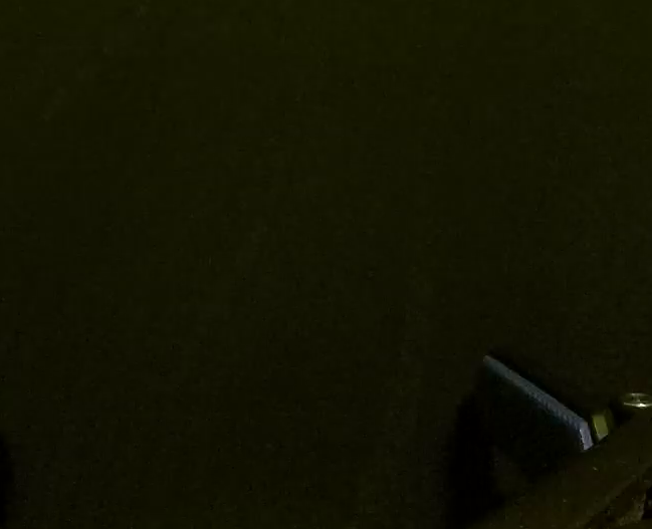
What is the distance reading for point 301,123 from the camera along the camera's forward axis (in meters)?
0.213

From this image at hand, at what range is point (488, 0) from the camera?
0.791 ft

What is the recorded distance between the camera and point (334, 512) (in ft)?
0.541

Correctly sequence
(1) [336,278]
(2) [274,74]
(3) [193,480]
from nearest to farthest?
(3) [193,480] < (1) [336,278] < (2) [274,74]

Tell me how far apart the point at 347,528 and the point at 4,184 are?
0.431 feet

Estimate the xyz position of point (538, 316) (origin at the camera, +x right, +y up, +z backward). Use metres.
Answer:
(0.055, -0.014, -0.188)

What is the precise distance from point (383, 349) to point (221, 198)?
6.0cm

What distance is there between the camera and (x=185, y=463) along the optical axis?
168mm

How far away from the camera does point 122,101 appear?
214 mm

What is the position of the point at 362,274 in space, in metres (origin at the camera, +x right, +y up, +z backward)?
(0.009, -0.003, -0.192)

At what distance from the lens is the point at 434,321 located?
7.35 inches

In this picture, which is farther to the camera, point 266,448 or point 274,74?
point 274,74

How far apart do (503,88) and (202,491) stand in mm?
145

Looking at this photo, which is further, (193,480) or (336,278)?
(336,278)

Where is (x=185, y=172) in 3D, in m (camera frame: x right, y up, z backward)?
(-0.039, 0.025, -0.204)

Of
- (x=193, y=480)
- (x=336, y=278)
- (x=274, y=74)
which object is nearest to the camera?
(x=193, y=480)

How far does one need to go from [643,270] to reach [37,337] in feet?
0.530

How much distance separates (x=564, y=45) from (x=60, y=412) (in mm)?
188

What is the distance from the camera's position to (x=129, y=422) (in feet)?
0.562

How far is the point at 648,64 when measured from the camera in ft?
0.758

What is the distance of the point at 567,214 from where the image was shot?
20.2 cm

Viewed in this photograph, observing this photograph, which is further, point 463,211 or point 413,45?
point 413,45

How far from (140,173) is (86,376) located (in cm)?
6.0
